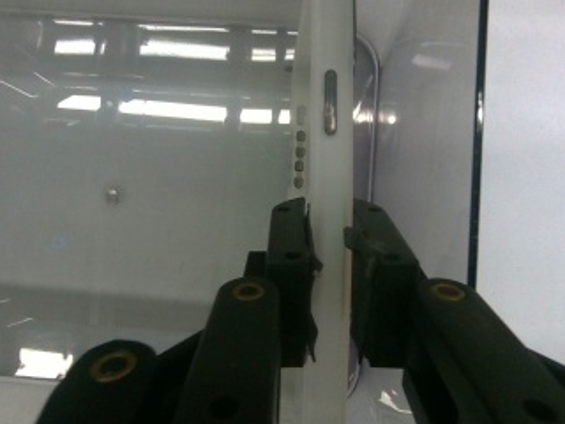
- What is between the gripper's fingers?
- A white upright panel edge
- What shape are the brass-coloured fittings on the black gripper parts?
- Round, like rings
- the depth at the tiny screw @ <113, 195> in mm? Answer in a sentence.
- The tiny screw @ <113, 195> is at a depth of 171 millimetres.
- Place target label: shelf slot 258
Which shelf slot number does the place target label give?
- Slot 258
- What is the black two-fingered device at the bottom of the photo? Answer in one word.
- Gripper
